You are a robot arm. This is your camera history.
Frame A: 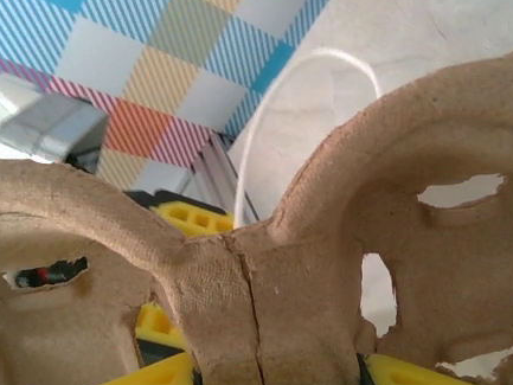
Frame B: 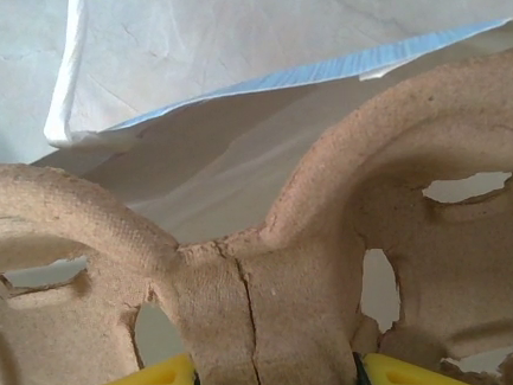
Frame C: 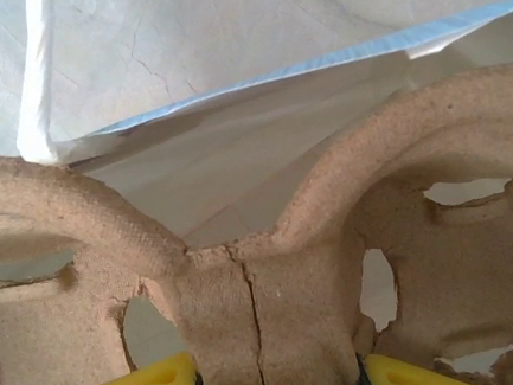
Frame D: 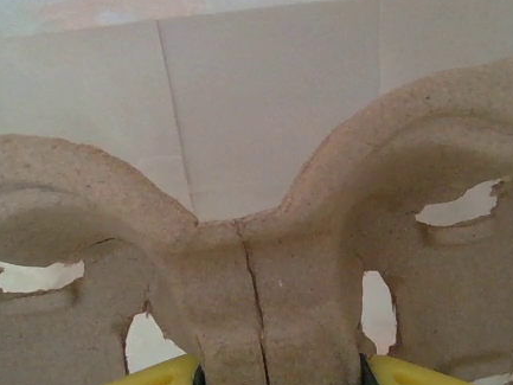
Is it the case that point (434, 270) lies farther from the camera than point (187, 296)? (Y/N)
Y

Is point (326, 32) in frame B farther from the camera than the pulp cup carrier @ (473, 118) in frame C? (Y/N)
Y

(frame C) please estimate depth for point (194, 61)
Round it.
about 35 centimetres

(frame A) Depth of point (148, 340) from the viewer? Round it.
about 17 centimetres

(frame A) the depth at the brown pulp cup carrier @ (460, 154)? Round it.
about 8 centimetres

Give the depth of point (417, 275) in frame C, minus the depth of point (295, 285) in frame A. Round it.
4 centimetres

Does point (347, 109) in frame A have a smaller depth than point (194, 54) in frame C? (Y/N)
N

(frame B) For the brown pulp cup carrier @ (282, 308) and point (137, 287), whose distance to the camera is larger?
point (137, 287)

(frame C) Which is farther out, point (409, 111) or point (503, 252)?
point (503, 252)

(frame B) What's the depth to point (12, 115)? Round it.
about 46 centimetres

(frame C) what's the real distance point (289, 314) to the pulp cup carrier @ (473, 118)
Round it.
about 4 centimetres

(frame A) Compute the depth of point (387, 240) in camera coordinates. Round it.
about 10 centimetres

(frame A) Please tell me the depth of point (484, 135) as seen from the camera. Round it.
about 7 centimetres

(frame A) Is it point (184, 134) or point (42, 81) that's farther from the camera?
point (184, 134)

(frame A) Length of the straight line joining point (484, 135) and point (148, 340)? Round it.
about 14 centimetres

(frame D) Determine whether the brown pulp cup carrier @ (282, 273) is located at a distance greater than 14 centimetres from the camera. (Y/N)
N

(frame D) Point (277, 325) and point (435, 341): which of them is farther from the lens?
point (435, 341)

